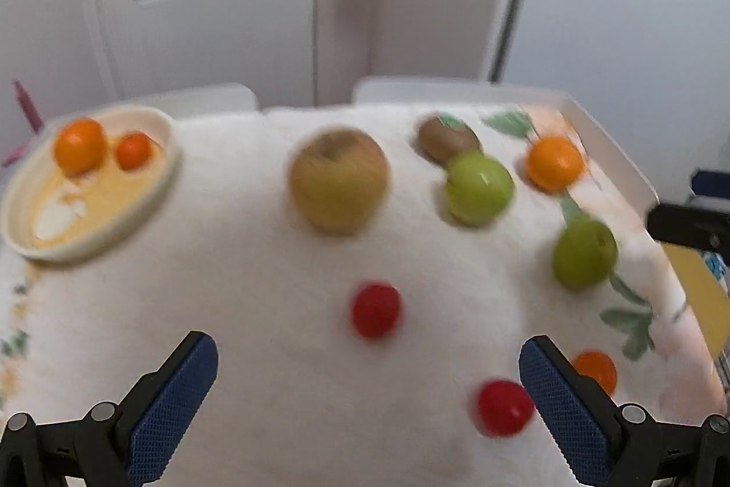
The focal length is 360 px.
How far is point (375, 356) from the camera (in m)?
0.210
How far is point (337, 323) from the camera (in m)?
0.221
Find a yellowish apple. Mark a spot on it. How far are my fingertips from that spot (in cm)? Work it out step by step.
Where the fingertips would meet: at (370, 330), depth: about 13.1 cm
Yellowish apple: at (339, 180), depth: about 22.1 cm
Forward = object depth - fingertip depth = 22.1 - 13.1 = 9.0 cm
Right of the fingertips: about -1.9 cm
Down from the fingertips: about -6.9 cm
Total distance = sqrt(forward^2 + right^2 + down^2) = sqrt(9.0^2 + (-1.9)^2 + (-6.9)^2) = 11.5 cm
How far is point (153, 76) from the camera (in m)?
1.022
